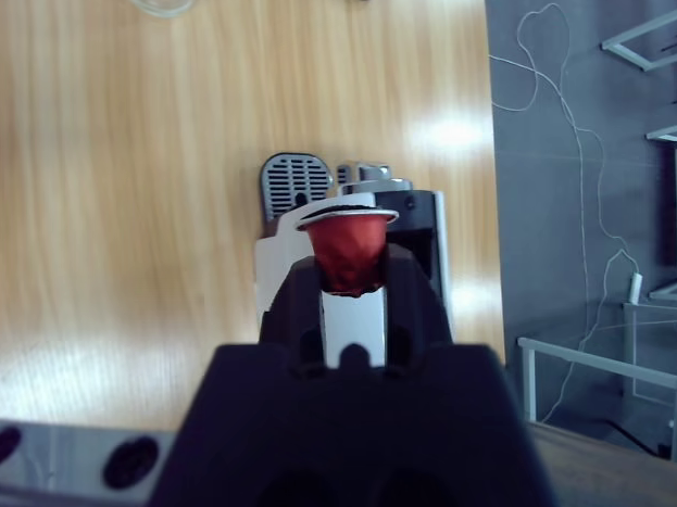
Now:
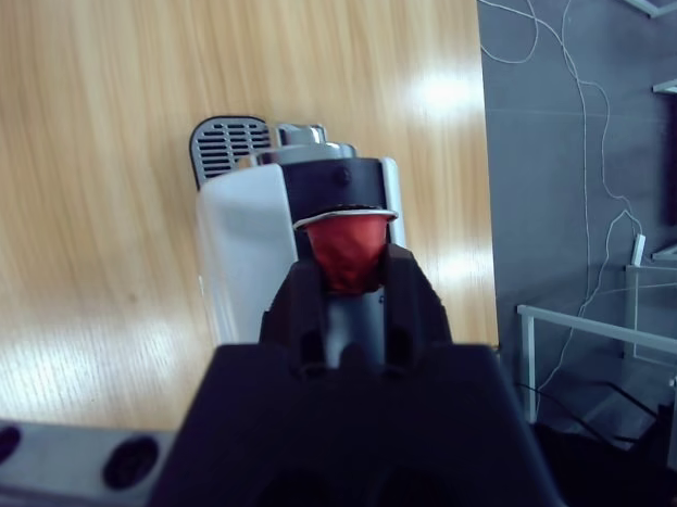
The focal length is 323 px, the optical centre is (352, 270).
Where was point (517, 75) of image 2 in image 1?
[518, 121]
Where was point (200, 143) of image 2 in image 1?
[269, 174]
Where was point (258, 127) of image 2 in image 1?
[313, 162]
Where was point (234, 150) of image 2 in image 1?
[294, 180]
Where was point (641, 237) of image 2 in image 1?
[638, 276]
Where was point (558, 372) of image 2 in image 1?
[558, 408]
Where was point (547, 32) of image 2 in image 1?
[546, 83]
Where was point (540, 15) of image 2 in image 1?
[540, 68]
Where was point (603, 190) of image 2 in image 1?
[600, 230]
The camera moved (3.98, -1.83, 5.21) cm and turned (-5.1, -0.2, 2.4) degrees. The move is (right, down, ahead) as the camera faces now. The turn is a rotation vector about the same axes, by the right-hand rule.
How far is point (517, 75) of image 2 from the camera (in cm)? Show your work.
Same point in image 1: (518, 121)
Lens distortion: small
Without the rotation = (518, 121) rotated by (5.1, 0.2, -2.4) degrees = (520, 77)
Parallax in x = 520 - 517 = 3 px, too small to triangulate
Depth ≈ 162.7 cm
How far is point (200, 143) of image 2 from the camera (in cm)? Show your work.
Same point in image 1: (269, 174)
Lens distortion: small
Without the rotation = (269, 174) rotated by (5.1, 0.2, -2.4) degrees = (263, 146)
Parallax in x = 263 - 200 = 63 px
Pixels from centre = 263 - 352 = -89 px
Depth = (focal length × move right - pixels from centre × move ahead) / parallax = (323 × 3.98 - (-89) × 5.21) / 63 = (1285.54 - (-463.69)) / 63 = 1749.23 / 63 = 27.8 cm
